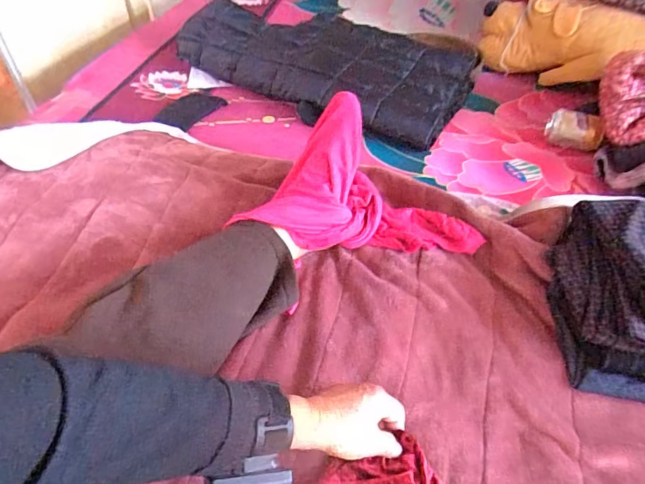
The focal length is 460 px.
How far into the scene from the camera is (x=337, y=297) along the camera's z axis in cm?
59.7

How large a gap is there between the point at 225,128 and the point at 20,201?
0.39m

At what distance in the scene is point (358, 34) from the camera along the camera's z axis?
99.3 cm

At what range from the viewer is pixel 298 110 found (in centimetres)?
93.3

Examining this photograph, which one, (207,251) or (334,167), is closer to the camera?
(207,251)

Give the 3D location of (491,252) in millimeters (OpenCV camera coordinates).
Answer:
(230, 15, 623)

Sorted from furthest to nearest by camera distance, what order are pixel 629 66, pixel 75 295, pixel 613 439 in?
1. pixel 629 66
2. pixel 75 295
3. pixel 613 439

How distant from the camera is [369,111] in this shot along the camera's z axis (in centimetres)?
88.3

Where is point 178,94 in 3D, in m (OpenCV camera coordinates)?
(-0.315, -0.323, 1.001)

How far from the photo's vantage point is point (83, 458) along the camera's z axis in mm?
280

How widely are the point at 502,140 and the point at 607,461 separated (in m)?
0.62

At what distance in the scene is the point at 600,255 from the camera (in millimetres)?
559

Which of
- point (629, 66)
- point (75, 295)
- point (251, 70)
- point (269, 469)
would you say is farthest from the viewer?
point (251, 70)

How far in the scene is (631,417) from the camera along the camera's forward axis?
0.51 metres

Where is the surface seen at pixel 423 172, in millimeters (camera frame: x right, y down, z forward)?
(186, -128, 843)

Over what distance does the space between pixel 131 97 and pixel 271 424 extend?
0.85 meters

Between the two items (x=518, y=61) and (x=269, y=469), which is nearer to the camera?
(x=269, y=469)

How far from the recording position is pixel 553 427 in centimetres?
49.6

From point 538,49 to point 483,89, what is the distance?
0.14 metres

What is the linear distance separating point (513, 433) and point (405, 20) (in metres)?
1.18

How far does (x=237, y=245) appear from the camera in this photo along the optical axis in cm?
56.0

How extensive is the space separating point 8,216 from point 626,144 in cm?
100.0

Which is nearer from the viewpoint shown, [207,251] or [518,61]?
[207,251]
